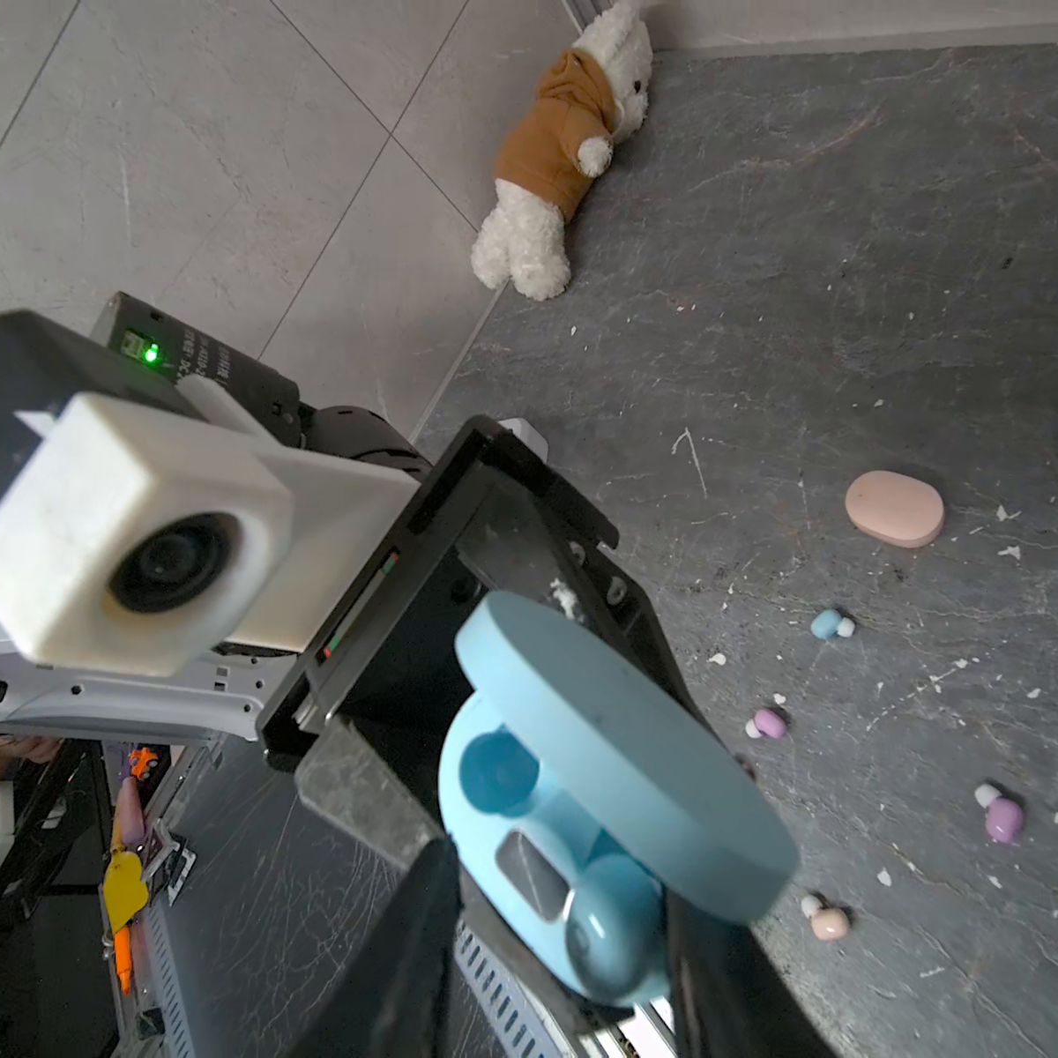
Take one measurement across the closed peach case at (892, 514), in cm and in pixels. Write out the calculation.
Physical span ~ 4.4 cm
Opposite edges: (883, 540), (907, 475)
Span in the image = sqrt((907 - 883)**2 + (540 - 475)**2) = 69 px
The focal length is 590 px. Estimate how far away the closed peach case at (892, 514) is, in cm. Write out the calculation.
Depth = focal length * physical span / span in the image = 590 * 4.4 / 69 = 37.6 cm
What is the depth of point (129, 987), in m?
0.736
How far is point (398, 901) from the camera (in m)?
0.079
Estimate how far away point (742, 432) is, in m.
0.504
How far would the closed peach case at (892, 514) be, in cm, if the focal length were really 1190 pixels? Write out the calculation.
Depth = focal length * physical span / span in the image = 1190 * 4.4 / 69 = 75.9 cm
